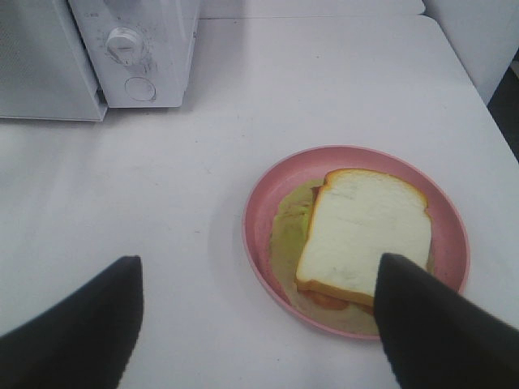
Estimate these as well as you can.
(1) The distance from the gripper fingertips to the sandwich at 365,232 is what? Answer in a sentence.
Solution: Measured from the fingertips, the sandwich at 365,232 is 25.5 cm away.
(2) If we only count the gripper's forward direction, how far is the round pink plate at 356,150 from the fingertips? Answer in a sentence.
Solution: Moving straight along its axis, the tool tip reaches the level of the round pink plate at 356,150 after 32.5 cm.
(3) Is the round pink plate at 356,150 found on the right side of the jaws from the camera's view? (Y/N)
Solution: Y
